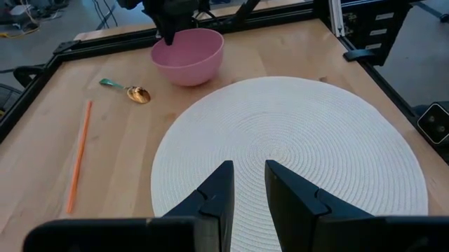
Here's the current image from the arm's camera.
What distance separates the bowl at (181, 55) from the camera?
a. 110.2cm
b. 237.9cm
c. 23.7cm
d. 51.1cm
d
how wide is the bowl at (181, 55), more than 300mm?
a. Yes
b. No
b
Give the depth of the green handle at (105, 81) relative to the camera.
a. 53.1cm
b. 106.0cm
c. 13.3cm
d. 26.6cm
a
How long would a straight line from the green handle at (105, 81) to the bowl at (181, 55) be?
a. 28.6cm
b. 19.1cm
b
